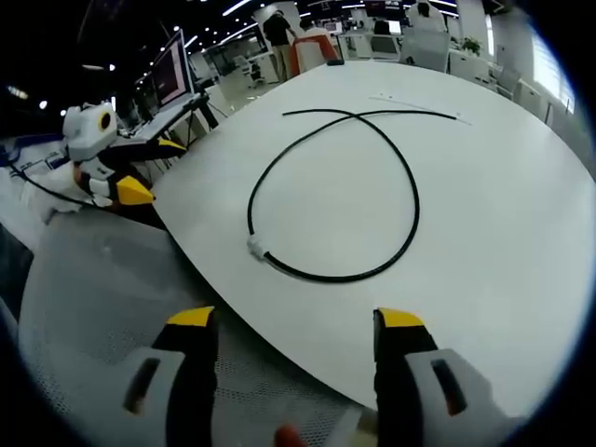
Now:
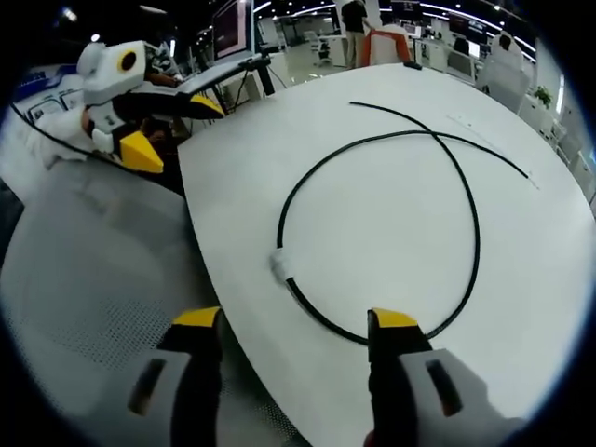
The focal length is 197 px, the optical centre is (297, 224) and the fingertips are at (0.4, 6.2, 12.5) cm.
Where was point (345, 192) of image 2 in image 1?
[294, 181]
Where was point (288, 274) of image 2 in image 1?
[264, 250]
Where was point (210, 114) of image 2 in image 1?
[176, 152]
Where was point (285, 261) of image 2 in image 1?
[259, 241]
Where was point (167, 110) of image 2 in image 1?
[142, 156]
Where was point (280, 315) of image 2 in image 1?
[267, 282]
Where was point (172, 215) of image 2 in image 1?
[161, 247]
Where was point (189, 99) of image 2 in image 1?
[158, 143]
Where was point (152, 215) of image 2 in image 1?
[144, 247]
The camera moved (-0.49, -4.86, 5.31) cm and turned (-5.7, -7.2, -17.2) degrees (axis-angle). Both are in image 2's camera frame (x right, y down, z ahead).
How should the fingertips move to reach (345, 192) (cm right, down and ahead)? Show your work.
Match in image 1: (294, 181)
Lens distortion: small
With the camera's turn undone = (294, 181) rotated by (5.7, 7.2, 17.2) degrees = (335, 165)
Disparity in y = 165 − 192 = -27 px
Pixels from centre = 165 − 224 = -59 px
Depth = (focal length × move down − pixels from centre × move ahead) / disparity = (197 × (-4.86) − (-59) × 5.31) / (-27) = (-957.42 − (-313.29)) / (-27) = -644.13 / (-27) = 23.9 cm
Right of the camera ≈ 6.1 cm
Down from the camera ≈ -4.1 cm
From the fingertips = (right, down, depth) − fingertips = (6.1, -4.1, 23.9) − (0.4, 6.2, 12.5) = (5.7, -10.3, 11.4) cm
Is that point where the fingertips would close? no
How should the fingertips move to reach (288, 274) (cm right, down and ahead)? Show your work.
Match in image 1: (264, 250)
Lens distortion: small
With the camera's turn undone = (264, 250) rotated by (5.7, 7.2, 17.2) degrees = (286, 223)
Disparity in y = 223 − 274 = -51 px
Pixels from centre = 223 − 224 = -1 px
Depth = (focal length × move down − pixels from centre × move ahead) / disparity = (197 × (-4.86) − (-1) × 5.31) / (-51) = (-957.42 − (-5.31)) / (-51) = -952.11 / (-51) = 18.7 cm
Right of the camera = (x − centre x) × depth / focal length = (288 − 297) × 18.7 / 197 = -0.9 cm
Down from the camera = (y − centre y) × depth / focal length = (274 − 224) × 18.7 / 197 = 4.7 cm
From the fingertips = (right, down, depth) − fingertips = (-0.9, 4.7, 18.7) − (0.4, 6.2, 12.5) = (-1.3, -1.5, 6.2) cm
Is that point where the fingertips would close? no
